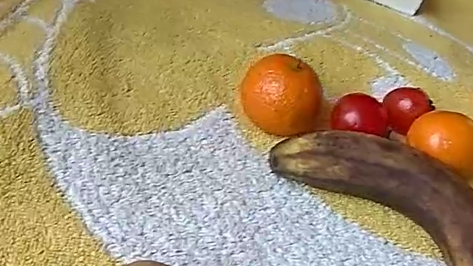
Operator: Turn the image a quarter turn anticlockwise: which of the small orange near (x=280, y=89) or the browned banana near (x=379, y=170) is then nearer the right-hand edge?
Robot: the browned banana
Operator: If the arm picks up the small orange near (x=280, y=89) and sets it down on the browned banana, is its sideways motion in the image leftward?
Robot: no
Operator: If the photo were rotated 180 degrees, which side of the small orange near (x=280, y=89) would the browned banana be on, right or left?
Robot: left
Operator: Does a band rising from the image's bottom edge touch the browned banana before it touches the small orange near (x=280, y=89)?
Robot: yes
